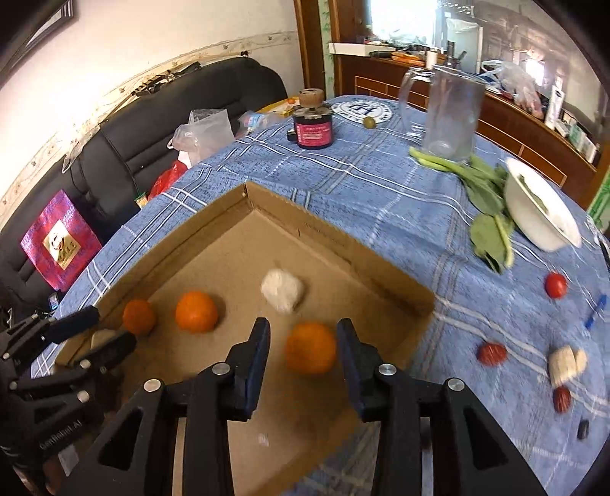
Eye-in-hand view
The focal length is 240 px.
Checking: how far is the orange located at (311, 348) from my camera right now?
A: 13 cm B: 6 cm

A: 13 cm

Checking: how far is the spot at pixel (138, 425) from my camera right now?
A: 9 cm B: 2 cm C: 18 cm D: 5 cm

D: 5 cm

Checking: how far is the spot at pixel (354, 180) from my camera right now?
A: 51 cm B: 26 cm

B: 26 cm

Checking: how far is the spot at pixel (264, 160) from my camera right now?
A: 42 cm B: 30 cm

B: 30 cm

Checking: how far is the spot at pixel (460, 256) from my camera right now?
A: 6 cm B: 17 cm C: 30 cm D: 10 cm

B: 17 cm

